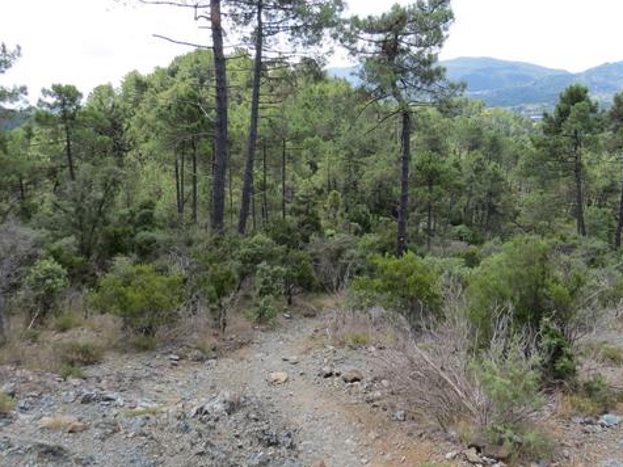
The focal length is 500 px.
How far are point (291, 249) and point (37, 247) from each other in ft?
15.9

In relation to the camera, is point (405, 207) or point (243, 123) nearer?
point (405, 207)

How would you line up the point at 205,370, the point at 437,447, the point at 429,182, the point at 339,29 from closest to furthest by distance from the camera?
the point at 437,447, the point at 205,370, the point at 339,29, the point at 429,182

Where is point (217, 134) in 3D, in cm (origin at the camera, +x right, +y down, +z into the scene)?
(-212, -224, 1151)

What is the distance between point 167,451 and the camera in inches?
169

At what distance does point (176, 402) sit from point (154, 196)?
21202 mm

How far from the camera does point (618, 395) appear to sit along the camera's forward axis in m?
5.58

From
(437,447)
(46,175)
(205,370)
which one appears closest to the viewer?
(437,447)

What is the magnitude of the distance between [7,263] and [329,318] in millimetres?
4727

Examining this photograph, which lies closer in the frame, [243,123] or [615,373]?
[615,373]

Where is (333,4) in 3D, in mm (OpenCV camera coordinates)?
(550, -5548, 12079)

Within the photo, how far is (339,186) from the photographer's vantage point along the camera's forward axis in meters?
25.7

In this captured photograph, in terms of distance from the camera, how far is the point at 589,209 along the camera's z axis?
2754 cm

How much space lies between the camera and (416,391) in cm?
503

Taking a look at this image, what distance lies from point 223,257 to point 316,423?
482 cm

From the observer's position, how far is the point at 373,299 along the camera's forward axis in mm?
8046

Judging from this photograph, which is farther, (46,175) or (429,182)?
(46,175)

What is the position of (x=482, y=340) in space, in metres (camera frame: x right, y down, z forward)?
(1.97, 1.23, 5.71)

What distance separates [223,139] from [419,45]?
16.8 feet

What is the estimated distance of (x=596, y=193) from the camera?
34.0 metres

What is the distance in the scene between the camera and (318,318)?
930 cm

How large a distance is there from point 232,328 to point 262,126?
1304 cm

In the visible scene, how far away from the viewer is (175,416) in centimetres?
476
